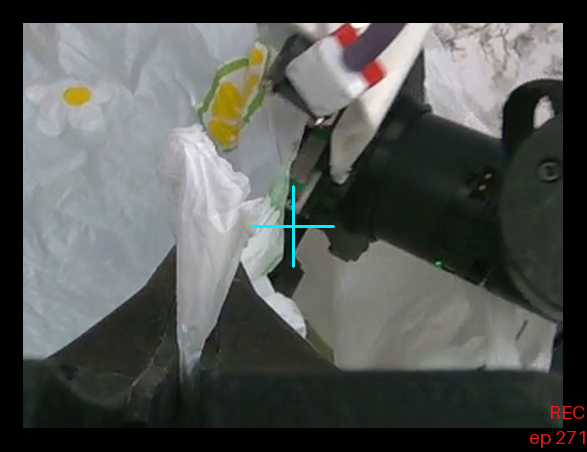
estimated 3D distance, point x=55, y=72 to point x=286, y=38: 12.2 centimetres
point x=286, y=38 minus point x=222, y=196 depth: 9.7 centimetres
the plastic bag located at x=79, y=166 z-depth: 24.6 centimetres
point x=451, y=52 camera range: 51.1 centimetres
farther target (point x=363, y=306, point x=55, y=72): Point x=363, y=306
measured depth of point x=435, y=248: 25.1 centimetres
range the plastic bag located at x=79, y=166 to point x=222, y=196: 17.2 centimetres
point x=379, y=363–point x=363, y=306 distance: 3.0 centimetres
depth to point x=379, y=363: 35.2 centimetres
